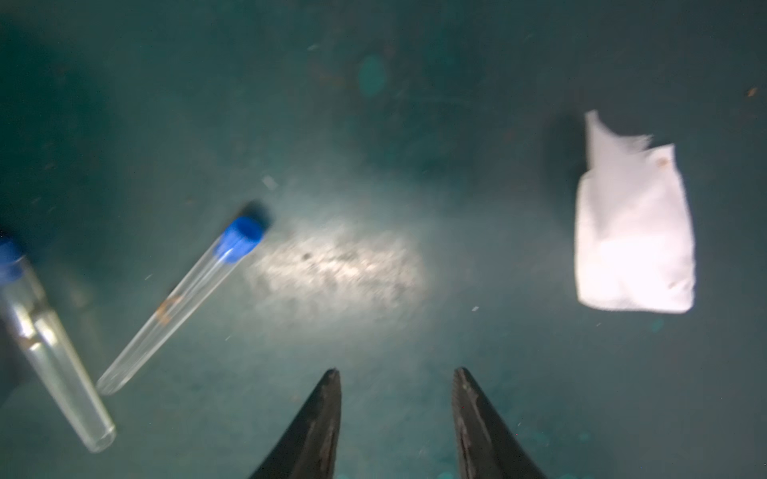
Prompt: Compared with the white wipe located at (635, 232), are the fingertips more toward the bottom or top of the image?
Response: Bottom

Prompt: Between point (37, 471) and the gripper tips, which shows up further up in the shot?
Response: The gripper tips

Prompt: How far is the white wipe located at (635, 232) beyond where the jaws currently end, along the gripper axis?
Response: About 6.0 centimeters

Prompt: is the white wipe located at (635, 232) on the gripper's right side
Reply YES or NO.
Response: YES

